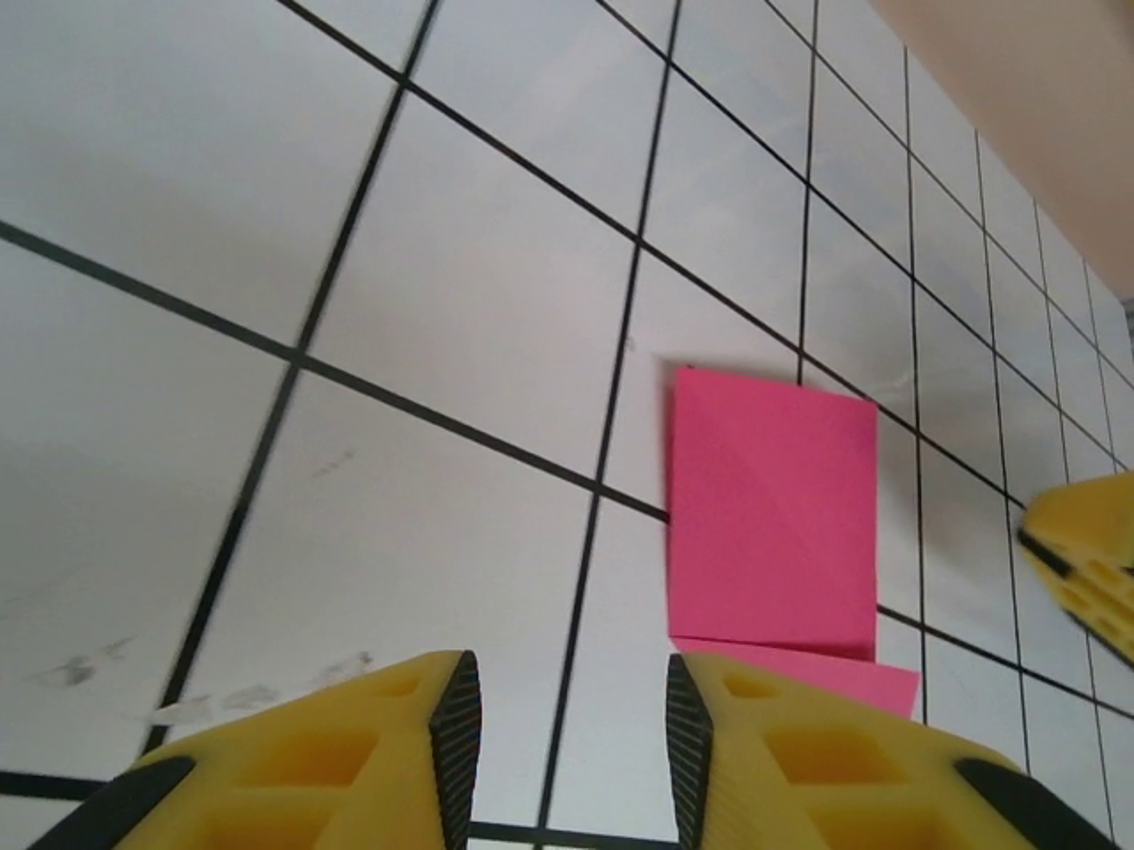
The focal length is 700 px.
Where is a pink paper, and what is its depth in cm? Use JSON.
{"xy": [773, 461], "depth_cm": 26.2}
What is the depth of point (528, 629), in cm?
19.9
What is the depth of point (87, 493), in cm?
14.3
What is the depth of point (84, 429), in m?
0.146
